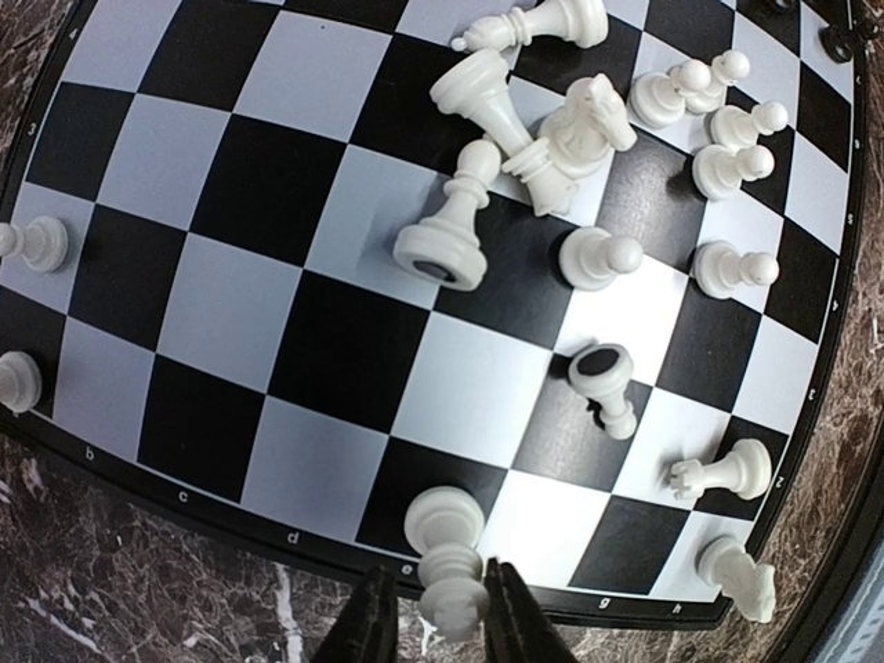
<question>Is the gripper more to the left than the board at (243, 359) is? (Y/N)</question>
<answer>N</answer>
<question>What's the approach-axis offset to the board from the fingertips? Answer in inches. Digits only.</question>
<answer>1.3</answer>
